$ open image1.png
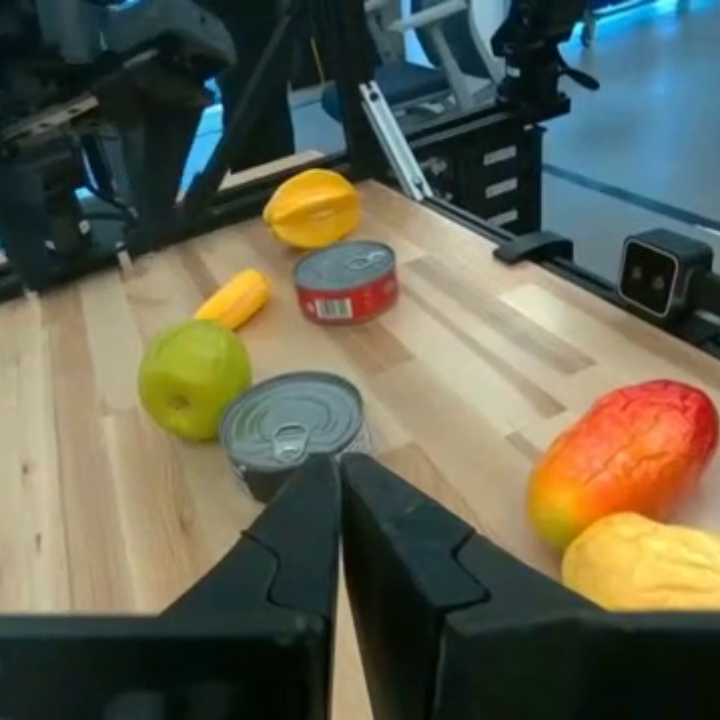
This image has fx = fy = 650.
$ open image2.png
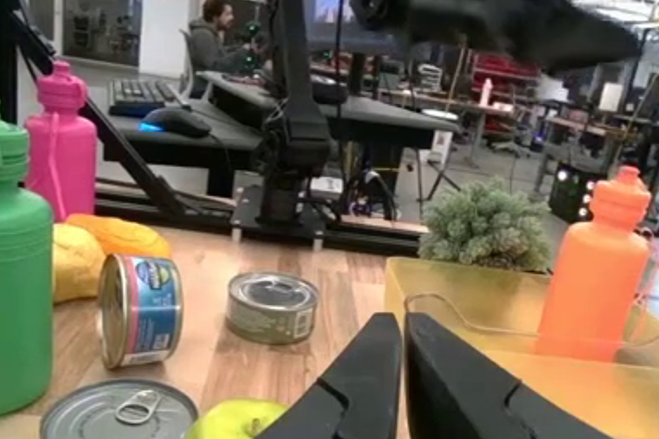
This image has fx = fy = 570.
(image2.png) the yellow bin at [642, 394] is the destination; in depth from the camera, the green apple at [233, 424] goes farther
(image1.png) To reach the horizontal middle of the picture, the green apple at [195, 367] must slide right.
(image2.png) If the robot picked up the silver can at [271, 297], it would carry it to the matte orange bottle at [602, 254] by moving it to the right in the frame.
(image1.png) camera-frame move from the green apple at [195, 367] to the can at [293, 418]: 2.3 inches right, 1.2 inches down and 0.4 inches back
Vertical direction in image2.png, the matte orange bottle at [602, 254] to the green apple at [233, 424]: down.
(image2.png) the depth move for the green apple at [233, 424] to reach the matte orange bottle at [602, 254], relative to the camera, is farther
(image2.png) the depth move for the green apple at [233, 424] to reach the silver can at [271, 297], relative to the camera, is farther
